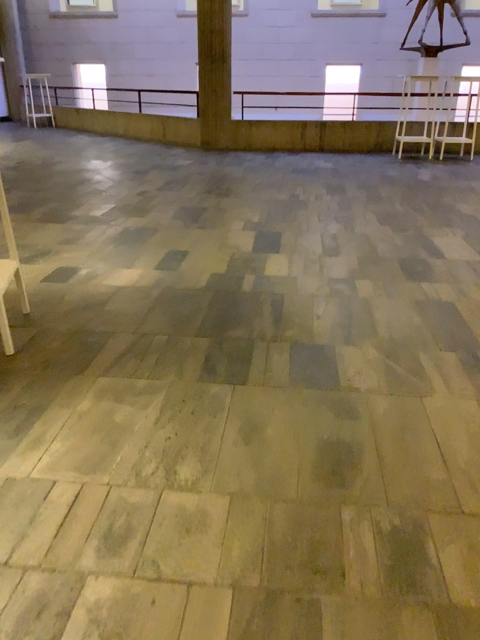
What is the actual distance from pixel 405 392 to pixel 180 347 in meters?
0.98

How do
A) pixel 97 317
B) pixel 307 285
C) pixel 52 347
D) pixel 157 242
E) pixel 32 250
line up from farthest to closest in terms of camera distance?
1. pixel 157 242
2. pixel 32 250
3. pixel 307 285
4. pixel 97 317
5. pixel 52 347

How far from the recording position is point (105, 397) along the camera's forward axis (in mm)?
2016

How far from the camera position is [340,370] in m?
2.22

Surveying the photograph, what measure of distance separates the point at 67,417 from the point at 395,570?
1184 mm

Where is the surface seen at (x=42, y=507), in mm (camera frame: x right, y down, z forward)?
(-552, 546, 1491)

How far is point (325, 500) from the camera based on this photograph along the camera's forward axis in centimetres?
152

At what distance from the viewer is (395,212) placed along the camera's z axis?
4.94 metres

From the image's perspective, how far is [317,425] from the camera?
1861 mm

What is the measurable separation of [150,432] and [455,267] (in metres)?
2.48

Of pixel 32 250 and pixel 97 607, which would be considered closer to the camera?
pixel 97 607

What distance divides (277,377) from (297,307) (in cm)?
73

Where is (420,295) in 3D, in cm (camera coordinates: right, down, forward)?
(103, -10, 301)

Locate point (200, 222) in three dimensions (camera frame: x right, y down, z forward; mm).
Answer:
(-327, -760, 4457)

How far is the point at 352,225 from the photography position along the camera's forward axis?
176 inches

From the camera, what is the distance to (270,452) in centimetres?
172

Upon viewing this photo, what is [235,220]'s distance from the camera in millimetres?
4555

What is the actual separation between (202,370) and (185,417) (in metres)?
0.34

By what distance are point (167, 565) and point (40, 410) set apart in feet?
2.86

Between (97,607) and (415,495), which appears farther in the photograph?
(415,495)

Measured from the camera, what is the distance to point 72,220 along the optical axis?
4418 millimetres

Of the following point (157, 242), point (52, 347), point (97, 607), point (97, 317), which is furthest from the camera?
point (157, 242)
